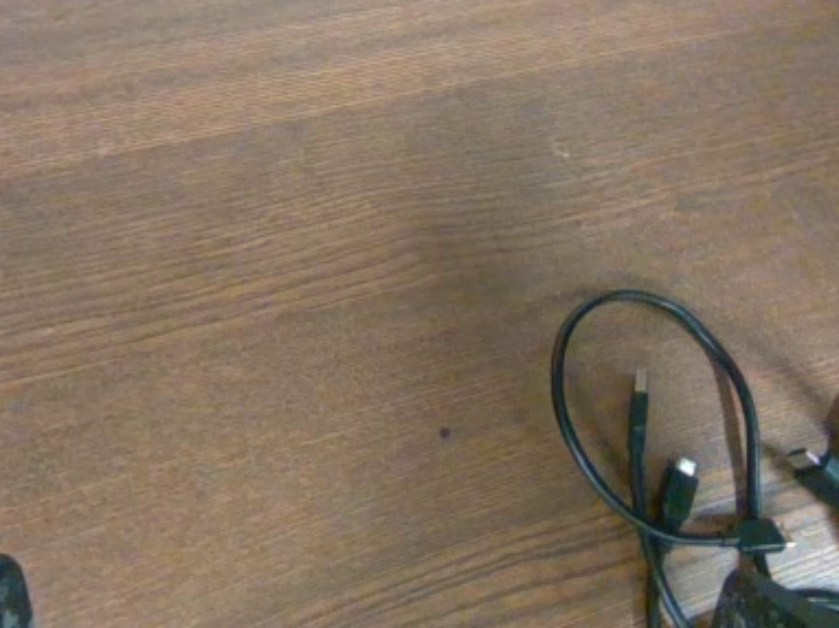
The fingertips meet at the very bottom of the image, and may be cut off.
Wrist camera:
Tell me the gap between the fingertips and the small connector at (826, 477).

33.3 cm

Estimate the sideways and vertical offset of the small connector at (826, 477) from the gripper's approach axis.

21.6 cm right, then 13.6 cm down

